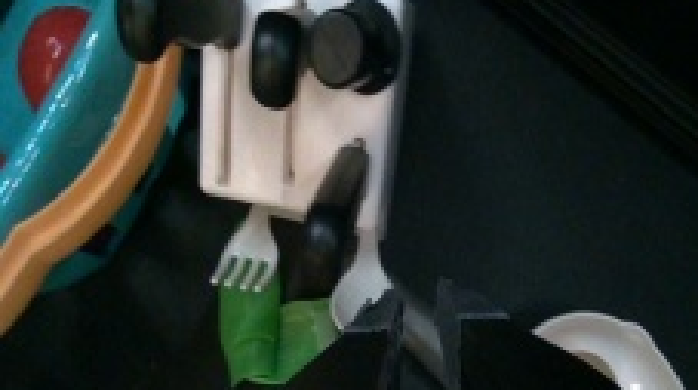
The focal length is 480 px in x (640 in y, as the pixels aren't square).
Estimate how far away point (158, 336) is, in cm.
27.9
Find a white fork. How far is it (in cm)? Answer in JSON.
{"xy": [250, 259], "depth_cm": 26.7}
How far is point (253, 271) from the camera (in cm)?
26.5
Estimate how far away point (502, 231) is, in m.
0.29
